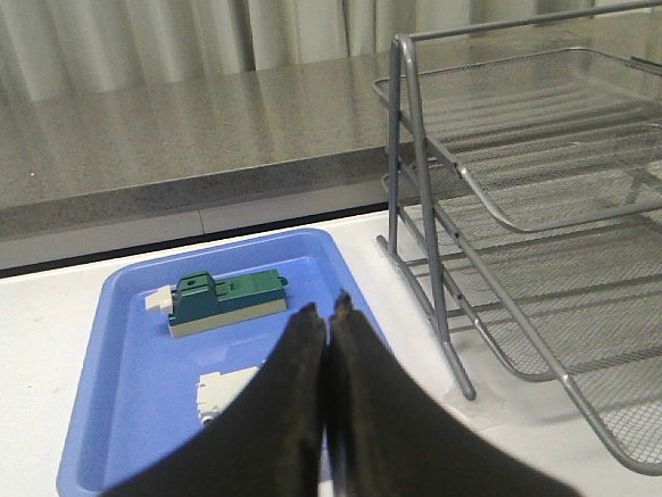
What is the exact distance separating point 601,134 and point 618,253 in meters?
0.142

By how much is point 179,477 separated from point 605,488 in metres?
0.401

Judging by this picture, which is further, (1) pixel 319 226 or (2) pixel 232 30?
(2) pixel 232 30

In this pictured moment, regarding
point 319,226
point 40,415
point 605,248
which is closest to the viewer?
point 40,415

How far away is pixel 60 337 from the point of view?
60.2cm

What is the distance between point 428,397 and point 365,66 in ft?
3.778

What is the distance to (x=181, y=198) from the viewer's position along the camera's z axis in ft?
2.347

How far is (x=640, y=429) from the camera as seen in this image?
1.377 feet

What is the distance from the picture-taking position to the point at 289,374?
3.68 inches

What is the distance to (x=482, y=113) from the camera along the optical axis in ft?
1.956

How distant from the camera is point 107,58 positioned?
116.8cm

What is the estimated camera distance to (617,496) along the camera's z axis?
38.0cm

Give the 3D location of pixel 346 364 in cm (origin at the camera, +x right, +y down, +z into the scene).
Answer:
(0.3, 2.0, 9.6)

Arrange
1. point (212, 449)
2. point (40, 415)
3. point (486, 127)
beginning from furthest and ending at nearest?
point (486, 127) → point (40, 415) → point (212, 449)

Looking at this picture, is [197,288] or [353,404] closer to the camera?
[353,404]

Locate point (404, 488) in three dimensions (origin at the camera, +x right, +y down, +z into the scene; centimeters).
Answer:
(0.8, 2.6, 6.3)

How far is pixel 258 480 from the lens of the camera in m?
0.065

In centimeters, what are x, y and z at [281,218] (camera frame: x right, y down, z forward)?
(-6.8, -4.1, 76.3)

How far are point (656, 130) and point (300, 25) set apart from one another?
87.1 cm

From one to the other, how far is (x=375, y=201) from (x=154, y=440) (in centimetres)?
43.6

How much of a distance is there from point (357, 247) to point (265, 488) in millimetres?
635

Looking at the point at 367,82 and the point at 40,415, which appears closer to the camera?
the point at 40,415

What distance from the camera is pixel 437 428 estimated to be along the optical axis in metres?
0.076
